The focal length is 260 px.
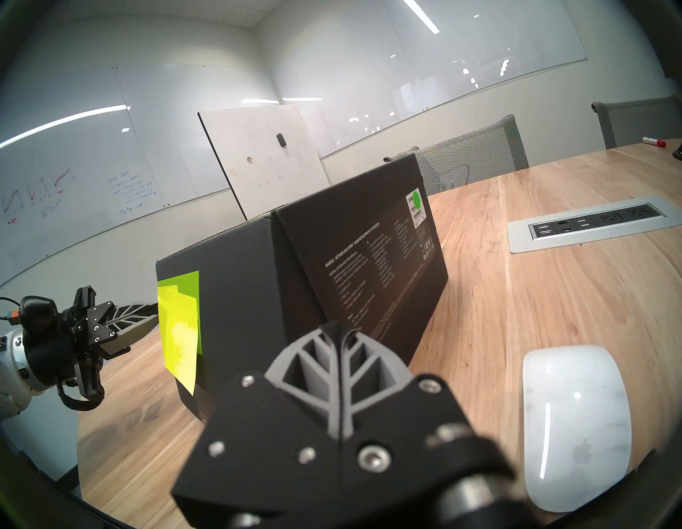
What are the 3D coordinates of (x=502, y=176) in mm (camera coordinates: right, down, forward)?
(503, -245, 737)

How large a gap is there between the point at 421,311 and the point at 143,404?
14.62 inches

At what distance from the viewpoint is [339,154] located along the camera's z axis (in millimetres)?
2909

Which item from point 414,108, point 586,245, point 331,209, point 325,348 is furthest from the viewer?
point 414,108

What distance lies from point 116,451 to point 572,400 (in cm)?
40.9

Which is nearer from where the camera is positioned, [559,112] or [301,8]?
[559,112]

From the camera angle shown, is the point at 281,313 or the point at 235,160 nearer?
the point at 281,313

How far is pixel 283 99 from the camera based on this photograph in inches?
114.70

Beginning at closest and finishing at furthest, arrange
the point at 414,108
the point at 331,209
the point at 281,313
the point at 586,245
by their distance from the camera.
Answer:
the point at 281,313 < the point at 331,209 < the point at 586,245 < the point at 414,108

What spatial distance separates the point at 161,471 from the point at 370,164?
2920 mm

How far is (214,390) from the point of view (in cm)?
17.8

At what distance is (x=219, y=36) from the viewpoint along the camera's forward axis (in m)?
2.316

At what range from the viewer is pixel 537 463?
93 millimetres

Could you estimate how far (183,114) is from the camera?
77.29 inches

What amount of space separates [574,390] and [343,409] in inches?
5.55

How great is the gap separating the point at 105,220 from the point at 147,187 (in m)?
0.380

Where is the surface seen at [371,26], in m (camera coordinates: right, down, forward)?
(0.318, -2.179, 2.149)

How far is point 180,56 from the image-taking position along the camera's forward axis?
196.0 centimetres

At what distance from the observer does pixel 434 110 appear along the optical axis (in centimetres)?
225.5

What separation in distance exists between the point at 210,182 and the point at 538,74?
2.864 metres

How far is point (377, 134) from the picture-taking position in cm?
260.3

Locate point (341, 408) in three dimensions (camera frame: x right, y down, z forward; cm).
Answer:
(0.1, 4.2, 6.9)

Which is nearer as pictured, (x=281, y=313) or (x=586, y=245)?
(x=281, y=313)
